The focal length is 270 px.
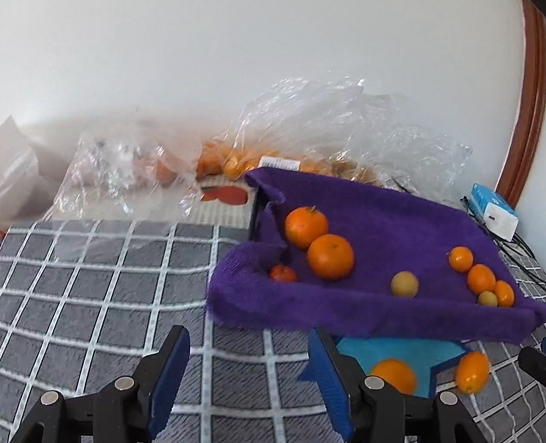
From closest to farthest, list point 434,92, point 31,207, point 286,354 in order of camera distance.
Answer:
point 286,354 → point 31,207 → point 434,92

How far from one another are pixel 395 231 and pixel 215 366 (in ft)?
0.889

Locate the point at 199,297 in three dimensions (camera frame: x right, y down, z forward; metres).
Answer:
(-0.055, 0.056, 0.187)

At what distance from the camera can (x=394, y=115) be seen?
42.0 cm

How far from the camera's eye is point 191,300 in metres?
0.184

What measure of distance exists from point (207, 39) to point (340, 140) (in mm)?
277

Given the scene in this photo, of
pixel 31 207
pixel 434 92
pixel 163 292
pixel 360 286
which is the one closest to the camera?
pixel 163 292

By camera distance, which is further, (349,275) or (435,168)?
(435,168)

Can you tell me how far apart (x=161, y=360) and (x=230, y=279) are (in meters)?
0.094

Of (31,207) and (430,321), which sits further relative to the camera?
(31,207)

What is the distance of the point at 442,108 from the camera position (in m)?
0.440

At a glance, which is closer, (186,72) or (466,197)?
(186,72)

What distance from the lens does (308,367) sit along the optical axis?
154 millimetres

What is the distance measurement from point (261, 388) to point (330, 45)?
0.484 m

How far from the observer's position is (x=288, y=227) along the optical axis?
0.808ft

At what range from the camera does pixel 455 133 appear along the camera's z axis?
46.7 centimetres

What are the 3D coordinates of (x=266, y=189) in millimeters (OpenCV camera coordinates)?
(-6, -35, 288)

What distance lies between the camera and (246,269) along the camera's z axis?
0.565ft

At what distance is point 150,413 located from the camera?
5.3 centimetres

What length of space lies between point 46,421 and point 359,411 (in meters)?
0.091

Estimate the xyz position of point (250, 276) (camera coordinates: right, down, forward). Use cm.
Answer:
(-1.4, 3.5, 16.7)

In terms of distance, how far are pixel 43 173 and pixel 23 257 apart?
370mm

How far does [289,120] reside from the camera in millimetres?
399
